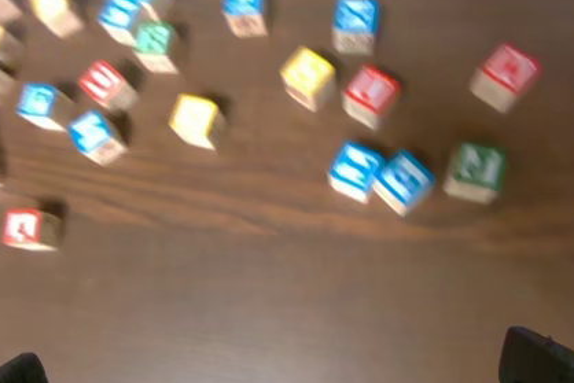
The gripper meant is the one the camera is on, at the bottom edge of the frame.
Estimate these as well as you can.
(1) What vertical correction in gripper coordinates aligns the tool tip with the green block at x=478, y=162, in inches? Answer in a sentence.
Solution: The up/down move of the end effector in its own frame that lines it up with the green block at x=478, y=162 is 0.9 in down.
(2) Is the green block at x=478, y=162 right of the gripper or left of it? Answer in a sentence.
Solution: Relative to the gripper, the green block at x=478, y=162 is on the right.
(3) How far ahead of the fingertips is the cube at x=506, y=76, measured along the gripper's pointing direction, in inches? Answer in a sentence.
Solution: Projected onto the approach axis, the distance from the fingertips to the cube at x=506, y=76 comes to 10.3 in.
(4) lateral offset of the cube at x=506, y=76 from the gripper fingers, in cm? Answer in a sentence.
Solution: The left/right gap between the gripper fingers and the cube at x=506, y=76 measures 17.6 cm right.
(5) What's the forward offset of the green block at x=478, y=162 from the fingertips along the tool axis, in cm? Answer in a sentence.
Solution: In the gripper's forward direction, the gap from the tips to the green block at x=478, y=162 measures 22.6 cm.
